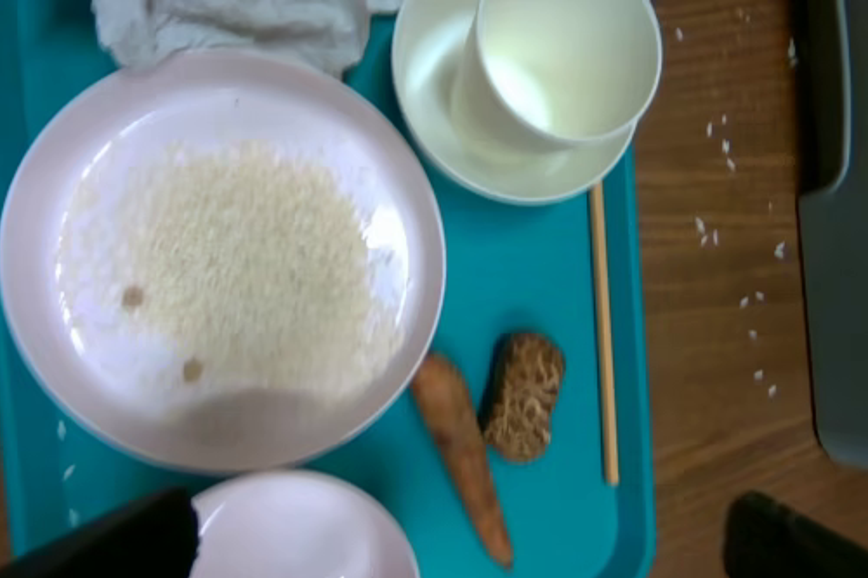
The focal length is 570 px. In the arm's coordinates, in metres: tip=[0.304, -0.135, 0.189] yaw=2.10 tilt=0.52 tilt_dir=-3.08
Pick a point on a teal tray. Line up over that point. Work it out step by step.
Teal tray: pixel (32, 54)
Where the gripper would land: (367, 385)
Gap right in the picture ≈ -0.146 m
Gap up in the picture ≈ 0.148 m
Picture right, in the arm's axes = (cos(yaw), sin(yaw)) = (cos(2.10), sin(2.10)) = (-0.505, 0.863)
Picture up, in the arm's axes = (-sin(yaw), cos(yaw)) = (-0.863, -0.505)
Move = gap right × picture right + gap up × picture up = -0.146 × (-0.505, 0.863) + 0.148 × (-0.863, -0.505) = (-0.054, -0.201) m
New position = tip + move = (0.304, -0.135) + (-0.054, -0.201) = (0.250, -0.336) m
Distance to move = √((-0.054)² + (-0.201)²) = 0.208 m
Lined up before moving (within 0.02 m)? 0.208 ≥ 0.02, so no
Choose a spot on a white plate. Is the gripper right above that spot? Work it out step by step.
White plate: pixel (216, 98)
Where the gripper would land: (367, 385)
Gap right in the picture ≈ -0.068 m
Gap up in the picture ≈ 0.131 m
Picture right, in the arm's axes = (cos(yaw), sin(yaw)) = (cos(2.10), sin(2.10)) = (-0.505, 0.863)
Picture up, in the arm's axes = (-sin(yaw), cos(yaw)) = (-0.863, -0.505)
Move = gap right × picture right + gap up × picture up = -0.068 × (-0.505, 0.863) + 0.131 × (-0.863, -0.505) = (-0.079, -0.125) m
New position = tip + move = (0.304, -0.135) + (-0.079, -0.125) = (0.225, -0.260) m
Distance to move = √((-0.079)² + (-0.125)²) = 0.148 m
Lined up (within 0.02 m)? 0.148 ≥ 0.02, so no
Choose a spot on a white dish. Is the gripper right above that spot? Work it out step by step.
White dish: pixel (306, 561)
Where the gripper would land: (367, 385)
Gap right in the picture ≈ -0.027 m
Gap up in the picture ≈ -0.086 m
Picture right, in the arm's axes = (cos(yaw), sin(yaw)) = (cos(2.10), sin(2.10)) = (-0.505, 0.863)
Picture up, in the arm's axes = (-sin(yaw), cos(yaw)) = (-0.863, -0.505)
Move = gap right × picture right + gap up × picture up = -0.027 × (-0.505, 0.863) + (-0.086) × (-0.863, -0.505) = (0.088, 0.020) m
New position = tip + move = (0.304, -0.135) + (0.088, 0.020) = (0.392, -0.115) m
Distance to move = √(0.088² + 0.020²) = 0.090 m
Lined up (within 0.02 m)? 0.090 ≥ 0.02, so no
